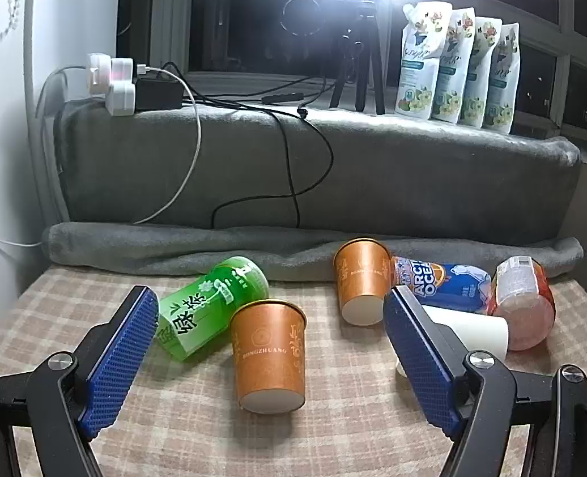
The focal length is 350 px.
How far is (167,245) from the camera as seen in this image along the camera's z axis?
41.8cm

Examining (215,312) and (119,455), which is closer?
(119,455)

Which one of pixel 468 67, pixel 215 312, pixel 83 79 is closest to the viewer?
pixel 215 312

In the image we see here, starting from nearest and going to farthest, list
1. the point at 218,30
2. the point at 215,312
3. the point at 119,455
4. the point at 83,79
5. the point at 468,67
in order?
the point at 119,455 → the point at 215,312 → the point at 83,79 → the point at 468,67 → the point at 218,30

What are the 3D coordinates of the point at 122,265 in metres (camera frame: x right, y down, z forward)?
(-0.219, 0.039, 0.411)

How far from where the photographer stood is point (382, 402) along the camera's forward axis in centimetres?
29.0

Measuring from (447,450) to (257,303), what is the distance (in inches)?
8.52

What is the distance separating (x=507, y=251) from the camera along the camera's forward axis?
1.469 feet

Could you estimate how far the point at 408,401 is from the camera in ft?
0.953

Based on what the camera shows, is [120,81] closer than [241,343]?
No

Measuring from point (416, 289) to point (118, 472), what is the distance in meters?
0.336

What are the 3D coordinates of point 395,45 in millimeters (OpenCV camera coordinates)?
(368, -658, 1040)

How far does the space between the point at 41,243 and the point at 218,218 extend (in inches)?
9.98

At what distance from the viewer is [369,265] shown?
38.1 cm

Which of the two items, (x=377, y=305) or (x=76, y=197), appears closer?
(x=377, y=305)

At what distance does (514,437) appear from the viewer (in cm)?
23.6

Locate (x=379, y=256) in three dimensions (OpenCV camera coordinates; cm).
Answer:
(9.9, 2.2, 39.4)

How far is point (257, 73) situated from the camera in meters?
1.094

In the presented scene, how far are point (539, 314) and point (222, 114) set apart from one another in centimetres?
43.7

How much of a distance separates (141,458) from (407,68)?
0.680 metres

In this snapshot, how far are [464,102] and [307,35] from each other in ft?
2.230

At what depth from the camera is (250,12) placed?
0.977m

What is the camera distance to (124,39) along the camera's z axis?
0.850 metres
